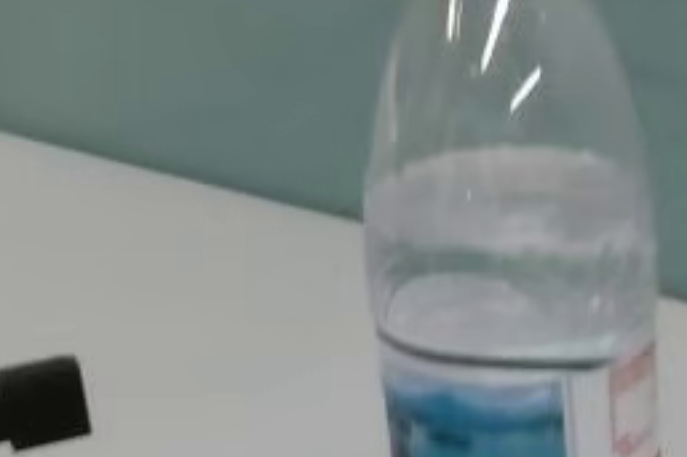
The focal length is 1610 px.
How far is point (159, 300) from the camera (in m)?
0.726
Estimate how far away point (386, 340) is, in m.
0.349
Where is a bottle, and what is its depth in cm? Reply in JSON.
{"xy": [511, 236], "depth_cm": 32.6}
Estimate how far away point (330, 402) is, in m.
0.622
